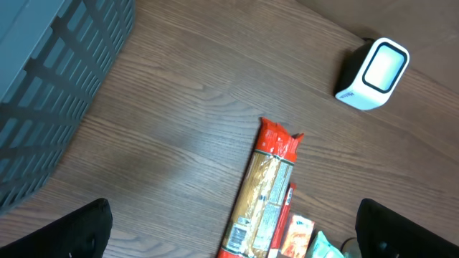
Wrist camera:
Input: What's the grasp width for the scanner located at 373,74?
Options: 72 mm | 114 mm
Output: 114 mm
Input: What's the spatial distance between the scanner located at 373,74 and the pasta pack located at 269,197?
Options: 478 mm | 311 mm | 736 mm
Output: 311 mm
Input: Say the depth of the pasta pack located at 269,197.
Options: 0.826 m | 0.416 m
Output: 0.416 m
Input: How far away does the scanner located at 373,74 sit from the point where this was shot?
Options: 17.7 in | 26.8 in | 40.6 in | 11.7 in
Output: 17.7 in
